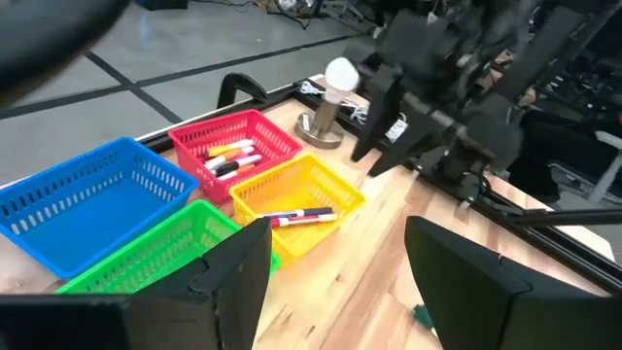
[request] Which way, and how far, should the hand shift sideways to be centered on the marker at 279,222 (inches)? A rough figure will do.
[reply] Left: 2 inches
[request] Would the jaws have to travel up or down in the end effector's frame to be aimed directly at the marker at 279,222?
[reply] Down
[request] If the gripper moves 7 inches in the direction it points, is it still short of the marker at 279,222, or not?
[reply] Yes
